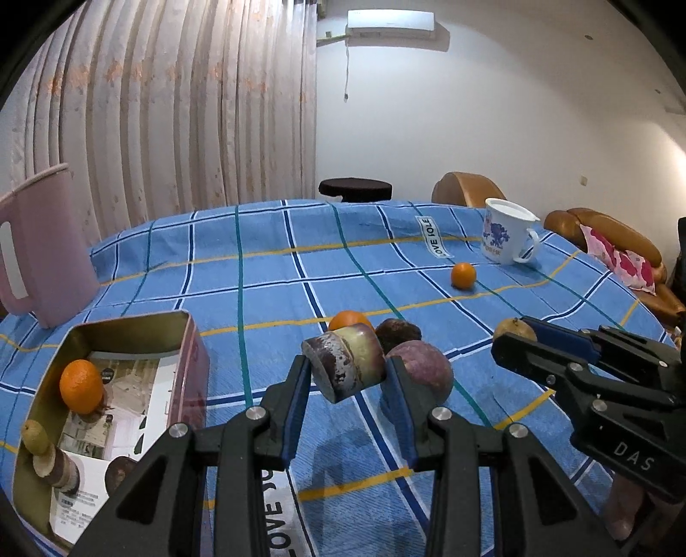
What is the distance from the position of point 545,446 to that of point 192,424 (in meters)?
0.243

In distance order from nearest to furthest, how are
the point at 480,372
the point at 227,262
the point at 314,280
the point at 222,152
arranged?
the point at 480,372 < the point at 314,280 < the point at 227,262 < the point at 222,152

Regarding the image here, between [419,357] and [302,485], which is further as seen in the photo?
[419,357]

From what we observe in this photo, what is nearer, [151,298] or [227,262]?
[151,298]

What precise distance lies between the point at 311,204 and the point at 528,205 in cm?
267.1

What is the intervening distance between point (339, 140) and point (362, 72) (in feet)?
2.556

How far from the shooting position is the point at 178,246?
1.120ft

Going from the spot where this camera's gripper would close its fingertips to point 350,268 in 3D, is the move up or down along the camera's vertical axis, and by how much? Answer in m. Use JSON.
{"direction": "up", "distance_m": 0.071}

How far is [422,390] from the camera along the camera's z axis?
0.301ft

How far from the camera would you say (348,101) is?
204.7 centimetres

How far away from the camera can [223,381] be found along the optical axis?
182mm

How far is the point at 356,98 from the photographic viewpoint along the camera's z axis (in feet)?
6.627

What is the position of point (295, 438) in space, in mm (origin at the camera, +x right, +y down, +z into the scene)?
(-17, 48, 78)

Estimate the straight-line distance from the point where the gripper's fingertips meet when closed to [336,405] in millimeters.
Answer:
61

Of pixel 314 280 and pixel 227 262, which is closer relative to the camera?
pixel 314 280

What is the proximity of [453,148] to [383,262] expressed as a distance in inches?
94.29

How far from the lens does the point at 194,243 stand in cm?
34.9

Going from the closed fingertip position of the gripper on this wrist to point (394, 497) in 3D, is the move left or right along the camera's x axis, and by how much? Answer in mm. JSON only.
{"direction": "right", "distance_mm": 28}

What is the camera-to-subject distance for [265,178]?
1735mm

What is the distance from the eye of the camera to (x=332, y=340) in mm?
114

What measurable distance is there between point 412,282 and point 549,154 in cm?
279.8

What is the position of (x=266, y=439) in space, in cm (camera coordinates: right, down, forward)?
(-2.4, 4.4, 7.0)

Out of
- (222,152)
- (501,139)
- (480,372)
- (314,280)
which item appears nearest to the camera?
(480,372)

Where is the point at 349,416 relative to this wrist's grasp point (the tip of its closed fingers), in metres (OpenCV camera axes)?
(0.003, 0.047, 0.035)

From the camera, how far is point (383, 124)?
2.125 meters

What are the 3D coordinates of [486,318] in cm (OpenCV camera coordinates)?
(15.7, 2.5, 26.3)

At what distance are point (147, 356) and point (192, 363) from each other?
0.086m
